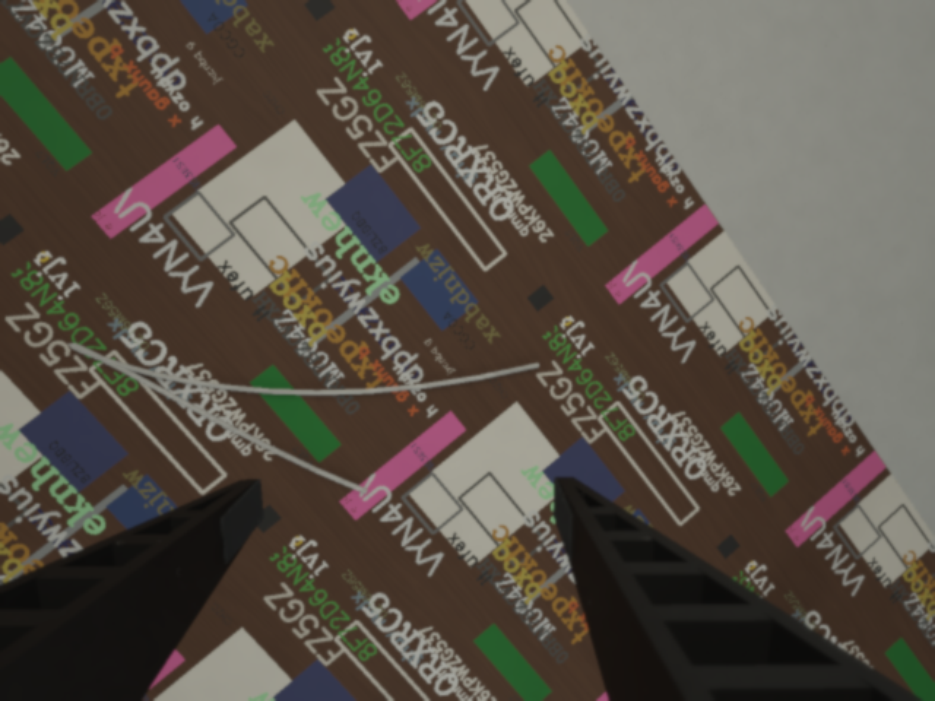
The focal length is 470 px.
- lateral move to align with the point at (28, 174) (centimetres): left by 28
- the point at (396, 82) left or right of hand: left
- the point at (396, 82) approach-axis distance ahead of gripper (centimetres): 26
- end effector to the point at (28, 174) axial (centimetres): 22
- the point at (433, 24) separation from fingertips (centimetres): 36
